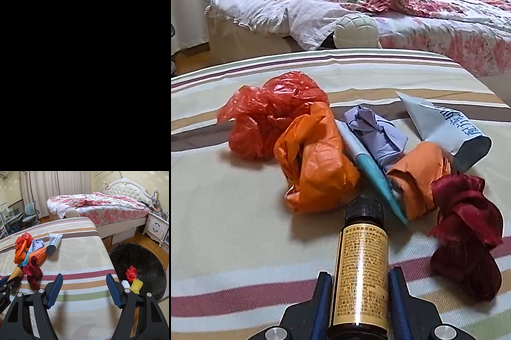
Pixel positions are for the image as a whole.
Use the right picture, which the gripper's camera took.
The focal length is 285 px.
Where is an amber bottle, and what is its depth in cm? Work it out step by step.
Position in the image: (361, 269)
Edge pixels: (335, 269), (387, 275)
Size in the image = √((387 − 335)² + (275 − 269)²) = 52 px
Real size ≈ 2.1 cm
Depth = focal length × real size / size in the image = 285 × 2.1 / 52 = 11.5 cm
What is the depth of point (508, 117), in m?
0.255
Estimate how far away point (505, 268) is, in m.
0.140
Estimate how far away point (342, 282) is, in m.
0.109
